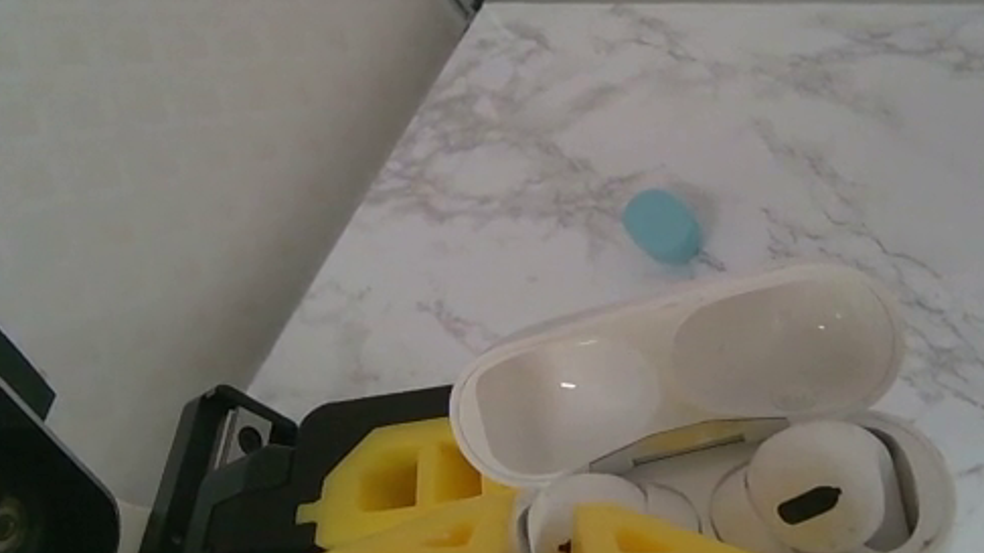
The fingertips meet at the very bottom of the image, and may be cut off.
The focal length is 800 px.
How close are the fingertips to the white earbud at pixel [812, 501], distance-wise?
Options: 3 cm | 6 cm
3 cm
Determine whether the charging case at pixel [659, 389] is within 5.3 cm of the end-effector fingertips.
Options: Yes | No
Yes
